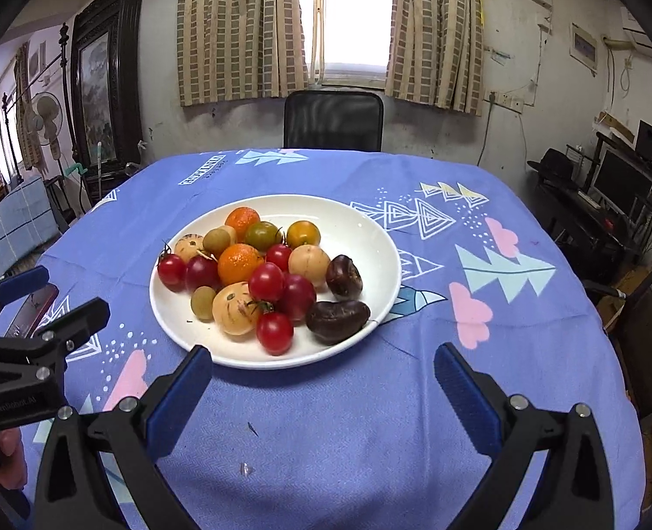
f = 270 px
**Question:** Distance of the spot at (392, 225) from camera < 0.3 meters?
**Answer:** No

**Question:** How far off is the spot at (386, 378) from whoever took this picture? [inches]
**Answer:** Somewhere near 7.6 inches.

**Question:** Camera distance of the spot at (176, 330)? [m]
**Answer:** Somewhere near 0.191 meters.

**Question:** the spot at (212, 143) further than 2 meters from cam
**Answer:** No

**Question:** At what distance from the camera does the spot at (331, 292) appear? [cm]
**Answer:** I'd say 23.7 centimeters.

